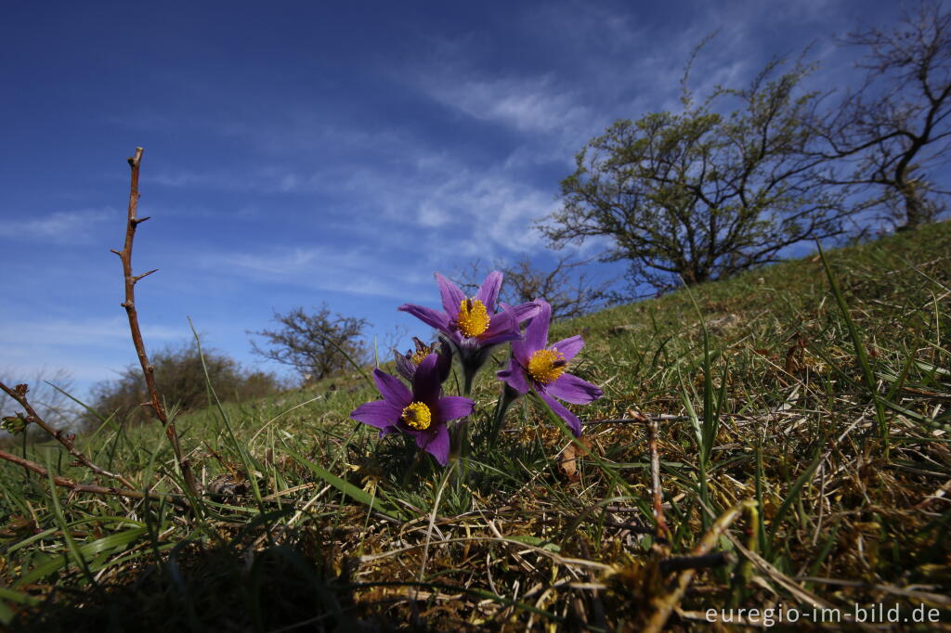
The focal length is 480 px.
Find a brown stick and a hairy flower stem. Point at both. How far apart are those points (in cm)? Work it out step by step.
Brown stick: at (135, 321), depth ≈ 25.2 cm
Hairy flower stem: at (501, 411), depth ≈ 26.3 cm
Difference across the image ≈ 19.8 cm
Depth difference = 26.3 - 25.2 = 1.1 cm
Straight-line distance = √(difference across the image² + depth difference²) = √(19.8² + 1.1²) = 19.8 cm
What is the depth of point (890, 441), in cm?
24.1
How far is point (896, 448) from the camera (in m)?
0.237
